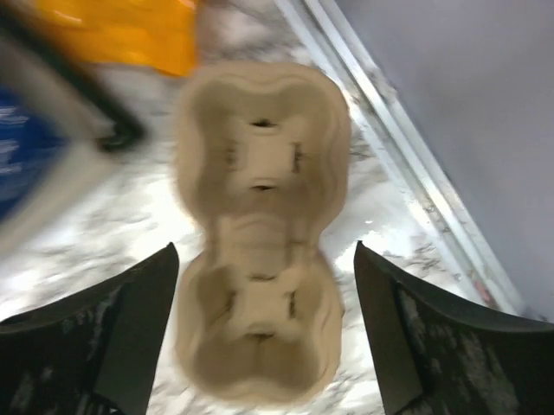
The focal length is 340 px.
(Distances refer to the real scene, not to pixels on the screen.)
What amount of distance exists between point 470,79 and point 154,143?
9.49 inches

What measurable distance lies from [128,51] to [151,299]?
212 millimetres

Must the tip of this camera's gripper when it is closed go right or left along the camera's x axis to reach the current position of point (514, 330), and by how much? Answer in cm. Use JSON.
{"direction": "right", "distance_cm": 4.1}

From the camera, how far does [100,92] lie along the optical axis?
244 millimetres

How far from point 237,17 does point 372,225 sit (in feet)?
0.672

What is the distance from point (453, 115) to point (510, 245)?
121mm

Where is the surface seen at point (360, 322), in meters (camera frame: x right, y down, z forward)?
(0.072, 0.100, 0.299)

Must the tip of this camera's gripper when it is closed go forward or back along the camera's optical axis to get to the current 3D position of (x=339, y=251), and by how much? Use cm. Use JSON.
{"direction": "forward", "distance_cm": 14.3}

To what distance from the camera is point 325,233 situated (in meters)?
0.292

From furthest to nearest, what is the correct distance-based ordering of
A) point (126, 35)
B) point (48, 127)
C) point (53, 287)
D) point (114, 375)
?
1. point (53, 287)
2. point (126, 35)
3. point (48, 127)
4. point (114, 375)

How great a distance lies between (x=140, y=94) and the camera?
0.941 feet

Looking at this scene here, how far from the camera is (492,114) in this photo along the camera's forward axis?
0.207 meters

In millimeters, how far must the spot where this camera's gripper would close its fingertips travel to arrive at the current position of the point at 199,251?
166

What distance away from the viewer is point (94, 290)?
97mm

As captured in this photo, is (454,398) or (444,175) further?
(444,175)

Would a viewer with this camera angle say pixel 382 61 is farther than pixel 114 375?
Yes

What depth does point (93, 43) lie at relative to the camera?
0.826ft

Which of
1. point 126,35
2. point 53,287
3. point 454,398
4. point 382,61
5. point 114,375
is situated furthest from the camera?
point 53,287

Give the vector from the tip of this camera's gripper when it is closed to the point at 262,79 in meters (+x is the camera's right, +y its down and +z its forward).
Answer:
(-0.004, -0.097, 0.051)

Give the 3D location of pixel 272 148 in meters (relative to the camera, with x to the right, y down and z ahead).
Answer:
(-0.005, -0.041, 0.231)

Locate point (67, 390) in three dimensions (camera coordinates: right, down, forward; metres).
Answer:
(-0.045, 0.038, 0.071)

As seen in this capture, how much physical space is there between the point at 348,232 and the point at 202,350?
148mm

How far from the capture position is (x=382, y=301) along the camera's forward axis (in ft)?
0.359

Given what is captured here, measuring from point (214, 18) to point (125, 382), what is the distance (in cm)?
27.3

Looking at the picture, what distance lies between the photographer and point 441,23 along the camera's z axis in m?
0.201

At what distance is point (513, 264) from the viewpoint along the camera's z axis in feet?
0.950

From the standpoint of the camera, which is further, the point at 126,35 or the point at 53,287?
the point at 53,287
